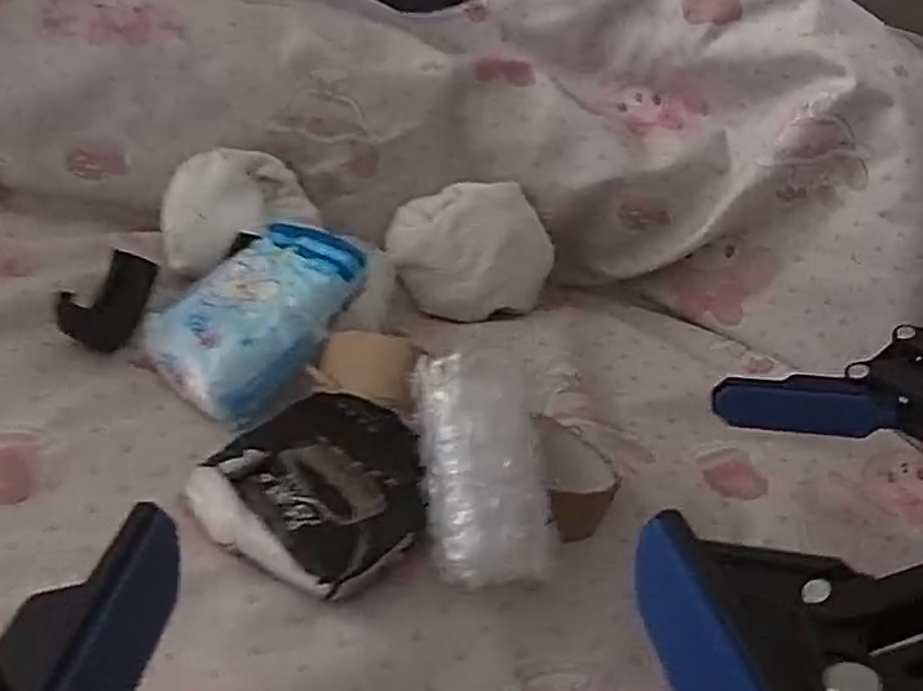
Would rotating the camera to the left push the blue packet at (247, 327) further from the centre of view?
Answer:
No.
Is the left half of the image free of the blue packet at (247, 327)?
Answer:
No.
